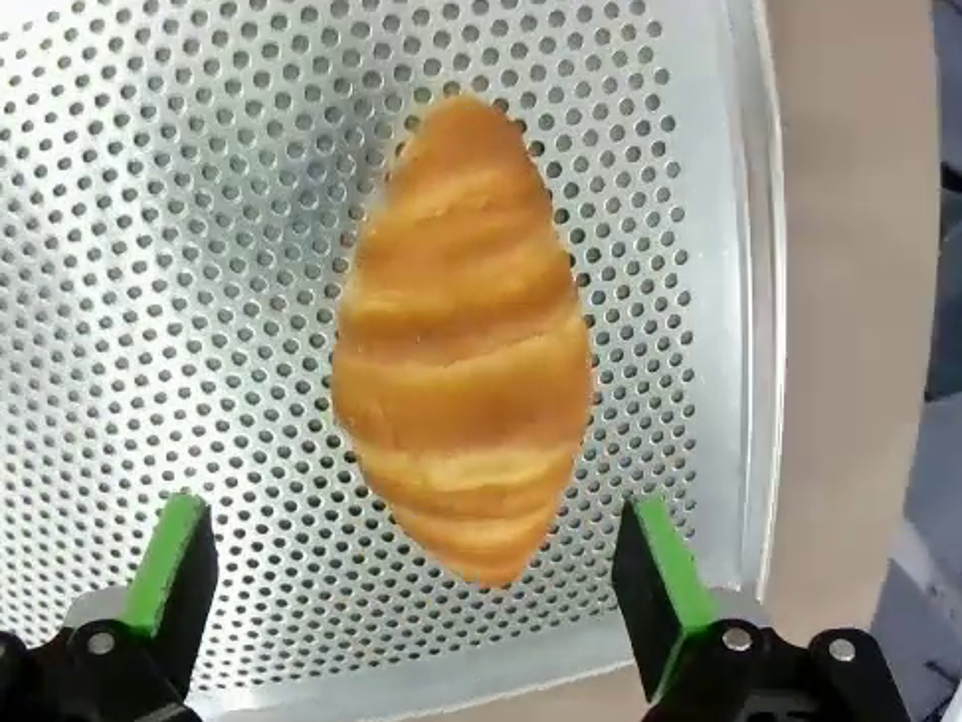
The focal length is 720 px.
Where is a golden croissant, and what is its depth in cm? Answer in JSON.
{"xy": [462, 366], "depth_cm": 16.6}
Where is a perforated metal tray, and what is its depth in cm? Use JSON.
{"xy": [84, 163], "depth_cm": 18.5}
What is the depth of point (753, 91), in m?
0.187
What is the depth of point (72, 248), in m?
0.193
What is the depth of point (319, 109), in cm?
18.6
